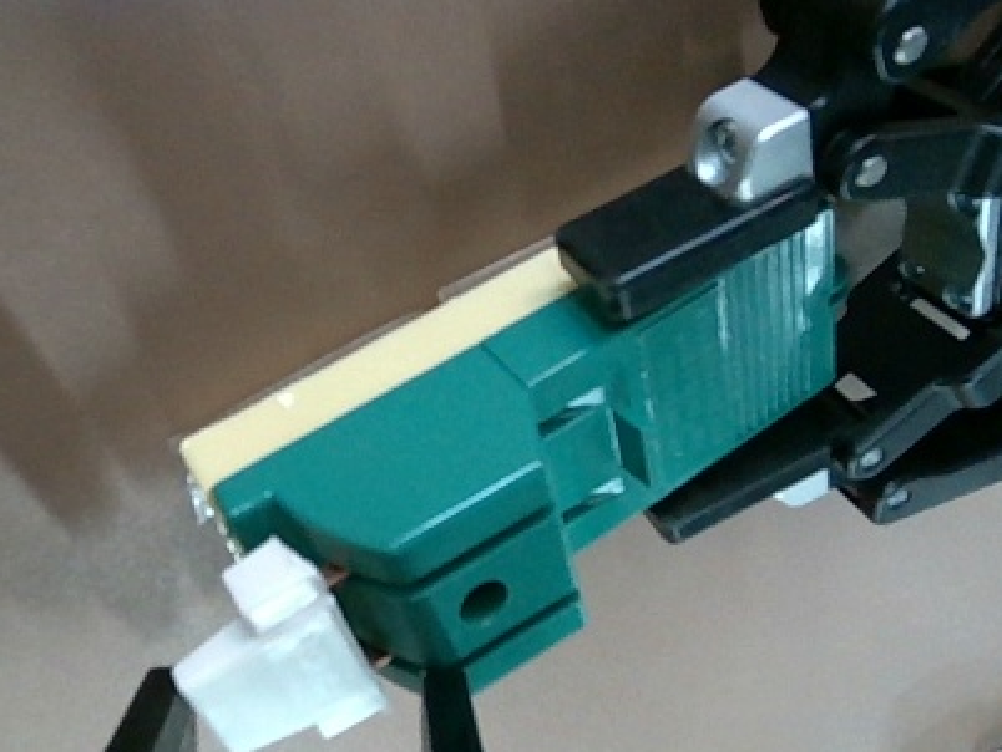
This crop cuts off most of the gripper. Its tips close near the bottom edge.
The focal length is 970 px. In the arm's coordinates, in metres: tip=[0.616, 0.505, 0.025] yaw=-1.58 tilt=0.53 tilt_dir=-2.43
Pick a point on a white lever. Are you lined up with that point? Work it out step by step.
White lever: pixel (285, 678)
Spot straight below the gripper: (245, 601)
Gap right in the picture ≈ -0.004 m
Gap up in the picture ≈ 0.021 m (measured in the arm's xy plane; from this camera angle, the point appears below the landing spot)
Picture right, in the arm's axes = (cos(yaw), sin(yaw)) = (cos(-1.58), sin(-1.58)) = (-0.009, -1.000)
Picture up, in the arm's axes = (-sin(yaw), cos(yaw)) = (1.000, -0.009)
Move = gap right · picture right + gap up · picture up = -0.004 · (-0.009, -1.000) + 0.021 · (1.000, -0.009) = (0.021, 0.004) m
Goal = tip + move = (0.616, 0.505) + (0.021, 0.004) = (0.637, 0.509) m
Distance to move = √(0.021² + 0.004²) = 0.021 m
Lined up (within 0.02 m)? 0.021 ≥ 0.02, so no
